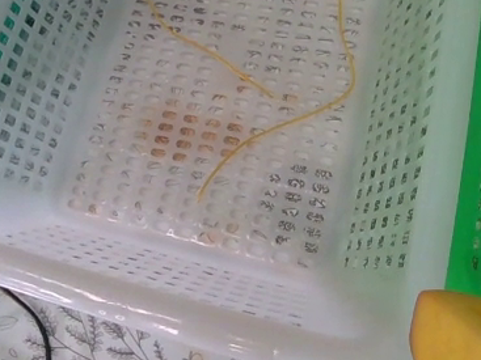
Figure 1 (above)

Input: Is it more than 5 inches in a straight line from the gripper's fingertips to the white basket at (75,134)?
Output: yep
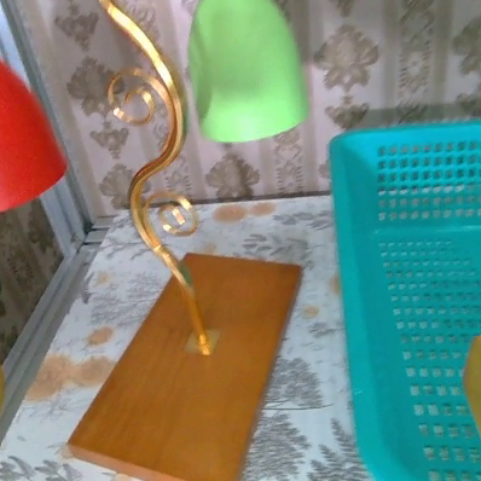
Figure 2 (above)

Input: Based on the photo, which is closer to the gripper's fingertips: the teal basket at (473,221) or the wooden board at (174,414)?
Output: the wooden board
